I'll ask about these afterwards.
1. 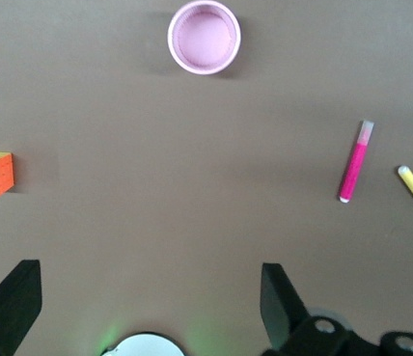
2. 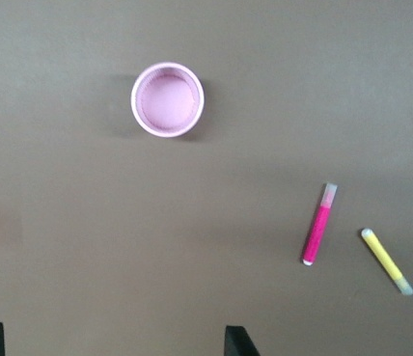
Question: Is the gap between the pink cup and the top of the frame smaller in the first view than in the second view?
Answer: Yes.

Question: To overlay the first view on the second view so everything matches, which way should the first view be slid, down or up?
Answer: Down.

